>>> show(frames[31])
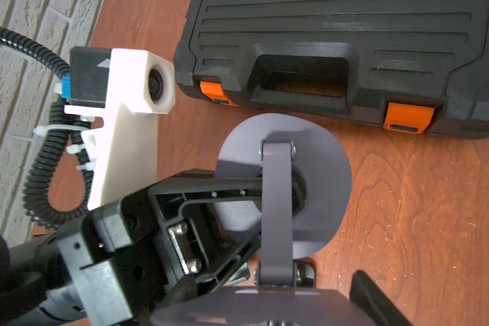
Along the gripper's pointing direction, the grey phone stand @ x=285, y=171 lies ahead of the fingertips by 4 cm.
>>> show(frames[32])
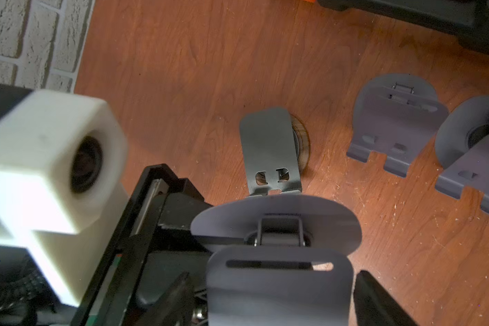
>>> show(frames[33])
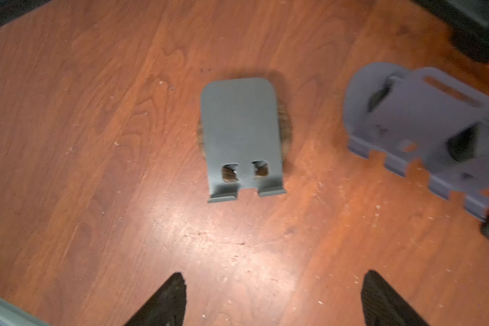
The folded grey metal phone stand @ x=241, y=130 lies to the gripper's left.
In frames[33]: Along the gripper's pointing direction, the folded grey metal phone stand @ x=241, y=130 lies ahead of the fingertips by 13 cm.
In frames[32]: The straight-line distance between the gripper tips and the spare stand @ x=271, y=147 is 20 cm.
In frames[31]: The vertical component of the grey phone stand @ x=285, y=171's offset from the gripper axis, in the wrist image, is 3 cm up.
